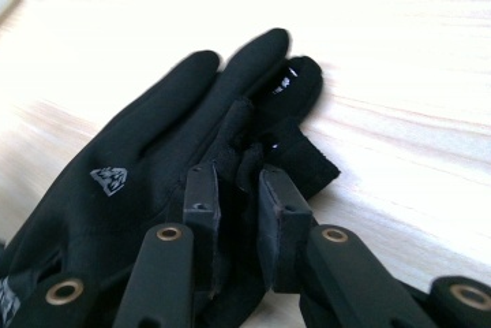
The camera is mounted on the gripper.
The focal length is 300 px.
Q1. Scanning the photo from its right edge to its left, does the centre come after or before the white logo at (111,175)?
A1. Before.

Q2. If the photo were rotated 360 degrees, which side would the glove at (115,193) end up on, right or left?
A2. Left.

